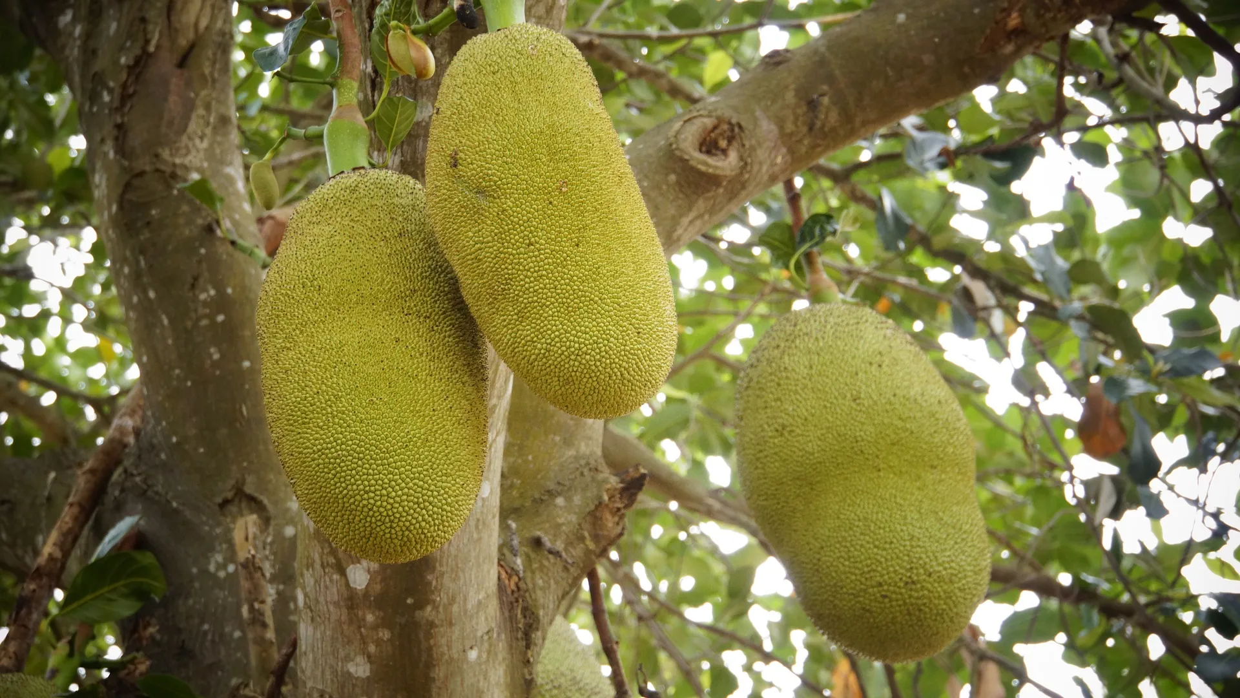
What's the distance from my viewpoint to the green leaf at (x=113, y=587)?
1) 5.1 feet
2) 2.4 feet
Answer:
1) 5.1 feet
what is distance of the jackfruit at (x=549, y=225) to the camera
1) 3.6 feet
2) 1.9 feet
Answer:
1) 3.6 feet
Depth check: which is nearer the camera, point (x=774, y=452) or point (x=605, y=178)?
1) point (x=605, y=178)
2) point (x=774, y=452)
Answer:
1) point (x=605, y=178)
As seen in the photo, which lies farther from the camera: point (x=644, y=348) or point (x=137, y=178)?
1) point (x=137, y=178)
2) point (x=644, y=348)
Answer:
1) point (x=137, y=178)
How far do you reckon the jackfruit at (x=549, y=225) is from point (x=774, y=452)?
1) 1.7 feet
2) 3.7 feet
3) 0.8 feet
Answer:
1) 1.7 feet
